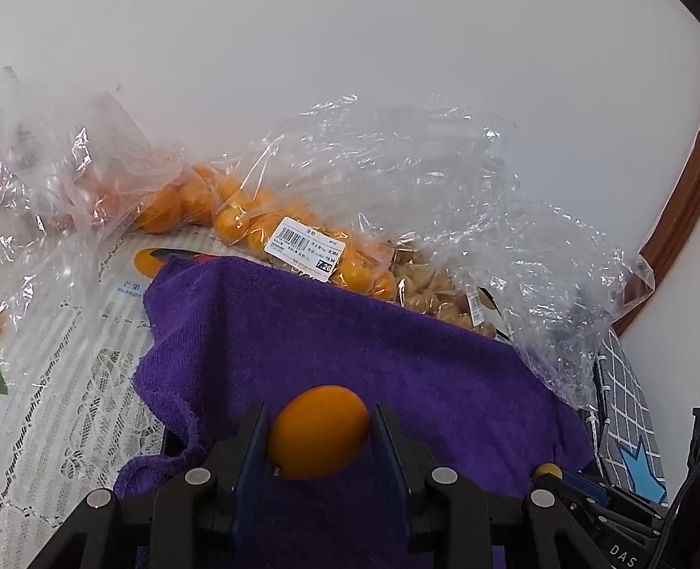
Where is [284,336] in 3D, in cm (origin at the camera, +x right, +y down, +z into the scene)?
(-3.9, 3.1, 19.9)

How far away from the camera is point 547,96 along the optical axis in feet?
1.075

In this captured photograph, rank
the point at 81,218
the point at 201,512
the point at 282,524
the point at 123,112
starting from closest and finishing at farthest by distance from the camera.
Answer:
1. the point at 201,512
2. the point at 282,524
3. the point at 81,218
4. the point at 123,112

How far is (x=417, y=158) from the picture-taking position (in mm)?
311

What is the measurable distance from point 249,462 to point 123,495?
0.165 feet

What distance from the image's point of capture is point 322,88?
302 millimetres

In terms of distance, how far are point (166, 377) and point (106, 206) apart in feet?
0.444

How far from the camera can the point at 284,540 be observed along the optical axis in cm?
11.0

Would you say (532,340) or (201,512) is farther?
(532,340)

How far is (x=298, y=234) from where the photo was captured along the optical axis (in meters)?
0.274

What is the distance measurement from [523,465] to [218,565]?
0.223 meters

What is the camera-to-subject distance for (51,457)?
3.39 inches

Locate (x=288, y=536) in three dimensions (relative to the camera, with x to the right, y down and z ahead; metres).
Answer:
(-0.024, 0.106, 0.112)

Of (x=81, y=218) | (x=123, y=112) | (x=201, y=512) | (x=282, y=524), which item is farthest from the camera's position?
(x=123, y=112)

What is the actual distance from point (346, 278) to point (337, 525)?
0.184 metres

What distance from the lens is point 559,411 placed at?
260 mm

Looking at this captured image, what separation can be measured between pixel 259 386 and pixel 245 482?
103mm

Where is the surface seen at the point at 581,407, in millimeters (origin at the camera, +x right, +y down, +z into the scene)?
(232, 110, 257)

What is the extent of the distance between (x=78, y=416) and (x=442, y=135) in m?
0.323

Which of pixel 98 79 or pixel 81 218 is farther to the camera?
pixel 98 79

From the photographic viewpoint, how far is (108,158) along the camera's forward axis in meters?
0.171

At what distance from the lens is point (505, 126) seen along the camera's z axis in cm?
23.8
